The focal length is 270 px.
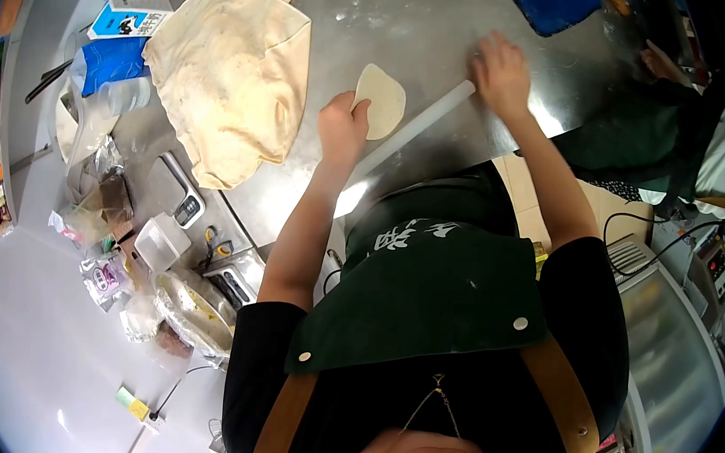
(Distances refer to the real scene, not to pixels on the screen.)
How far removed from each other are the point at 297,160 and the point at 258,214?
180 millimetres

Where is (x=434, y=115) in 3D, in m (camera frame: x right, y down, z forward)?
(0.130, -0.198, 0.445)

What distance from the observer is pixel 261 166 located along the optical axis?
21.86 inches

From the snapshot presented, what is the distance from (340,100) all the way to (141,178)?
29.18 inches

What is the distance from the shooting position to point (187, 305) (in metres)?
0.811

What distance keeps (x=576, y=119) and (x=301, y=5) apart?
0.597m

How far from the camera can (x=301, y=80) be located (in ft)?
1.479

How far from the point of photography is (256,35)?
40.7 cm

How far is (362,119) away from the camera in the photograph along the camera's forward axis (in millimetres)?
371

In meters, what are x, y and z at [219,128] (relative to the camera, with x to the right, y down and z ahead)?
(-0.308, -0.211, 0.498)

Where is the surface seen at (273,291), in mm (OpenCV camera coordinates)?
(-120, 90, 349)

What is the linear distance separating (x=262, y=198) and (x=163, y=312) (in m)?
0.619

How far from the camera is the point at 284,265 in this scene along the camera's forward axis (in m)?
0.348

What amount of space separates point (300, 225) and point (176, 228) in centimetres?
54.2

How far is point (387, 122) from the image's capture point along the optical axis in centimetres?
45.4

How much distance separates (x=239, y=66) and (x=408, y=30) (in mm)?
325

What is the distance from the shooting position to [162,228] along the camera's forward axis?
60.7 cm

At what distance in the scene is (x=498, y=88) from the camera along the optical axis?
1.065 feet
